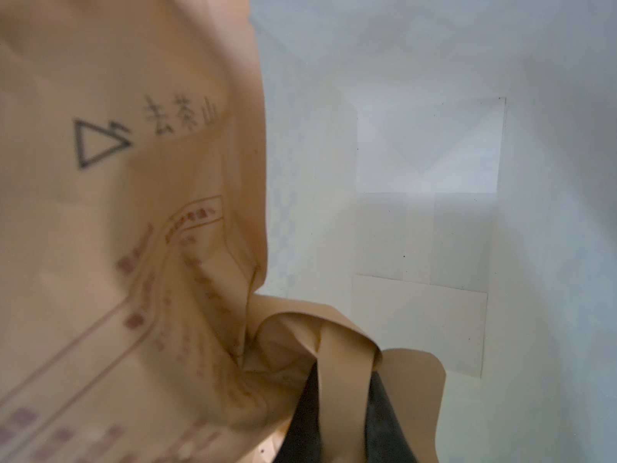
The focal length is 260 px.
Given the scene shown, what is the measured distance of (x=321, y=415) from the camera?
6.9 centimetres

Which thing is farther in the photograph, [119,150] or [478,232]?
[478,232]

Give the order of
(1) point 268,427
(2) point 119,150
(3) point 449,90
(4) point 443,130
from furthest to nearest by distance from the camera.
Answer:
(4) point 443,130, (3) point 449,90, (1) point 268,427, (2) point 119,150

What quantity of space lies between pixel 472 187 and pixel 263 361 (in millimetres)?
265

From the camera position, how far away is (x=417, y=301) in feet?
0.99

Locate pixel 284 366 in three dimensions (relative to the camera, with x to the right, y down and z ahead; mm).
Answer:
(-7, 43, 91)

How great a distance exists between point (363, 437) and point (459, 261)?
260mm

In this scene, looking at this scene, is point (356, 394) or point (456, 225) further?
point (456, 225)

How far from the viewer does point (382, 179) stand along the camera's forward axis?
12.10 inches

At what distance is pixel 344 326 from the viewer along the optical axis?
0.09 metres

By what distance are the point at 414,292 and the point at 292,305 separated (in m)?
0.26

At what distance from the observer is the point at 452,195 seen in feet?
0.88

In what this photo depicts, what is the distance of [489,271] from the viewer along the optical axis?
256mm

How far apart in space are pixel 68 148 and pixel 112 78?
15 mm

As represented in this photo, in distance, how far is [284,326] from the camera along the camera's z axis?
0.09 m

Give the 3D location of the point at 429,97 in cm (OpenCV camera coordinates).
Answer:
(12.7, -13.2, 25.6)

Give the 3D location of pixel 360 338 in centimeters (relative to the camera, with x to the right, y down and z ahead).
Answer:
(1.8, 3.4, 8.7)

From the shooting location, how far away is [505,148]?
8.93 inches

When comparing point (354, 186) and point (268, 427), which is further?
point (354, 186)

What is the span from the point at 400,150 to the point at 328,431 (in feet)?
0.93

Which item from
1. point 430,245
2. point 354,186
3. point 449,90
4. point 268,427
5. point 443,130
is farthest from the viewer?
point 354,186

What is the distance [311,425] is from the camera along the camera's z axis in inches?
2.54

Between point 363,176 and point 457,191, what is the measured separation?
111mm
